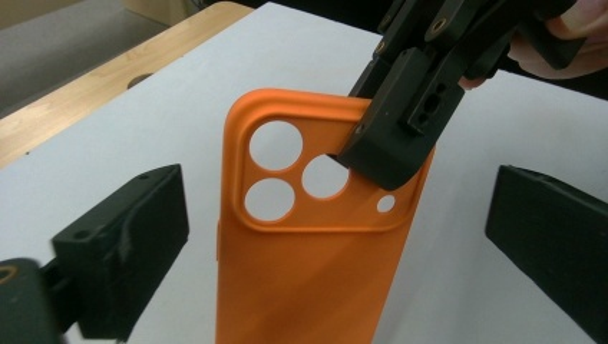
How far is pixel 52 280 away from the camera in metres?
0.07

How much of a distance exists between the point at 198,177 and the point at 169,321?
12.2 centimetres

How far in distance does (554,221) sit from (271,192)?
21.2 centimetres

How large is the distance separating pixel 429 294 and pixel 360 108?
182 mm

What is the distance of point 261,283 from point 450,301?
7.18 inches

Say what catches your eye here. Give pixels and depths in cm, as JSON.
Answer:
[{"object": "case", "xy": [316, 264], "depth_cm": 9.2}]

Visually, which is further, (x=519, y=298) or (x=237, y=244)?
(x=519, y=298)

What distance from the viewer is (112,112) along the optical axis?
1.088 ft

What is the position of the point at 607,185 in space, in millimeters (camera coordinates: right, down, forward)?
(276, 12, 282)

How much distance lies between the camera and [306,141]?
0.321 ft

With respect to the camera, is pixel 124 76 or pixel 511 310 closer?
pixel 511 310

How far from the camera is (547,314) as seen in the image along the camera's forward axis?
0.21 meters

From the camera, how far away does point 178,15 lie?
1.74 m

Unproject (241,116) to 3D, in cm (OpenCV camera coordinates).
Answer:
(-1.6, -1.5, 8.2)

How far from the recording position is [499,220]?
0.340 feet

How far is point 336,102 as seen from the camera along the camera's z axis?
0.09 meters

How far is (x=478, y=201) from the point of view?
27.0 centimetres

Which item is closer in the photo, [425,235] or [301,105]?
[301,105]
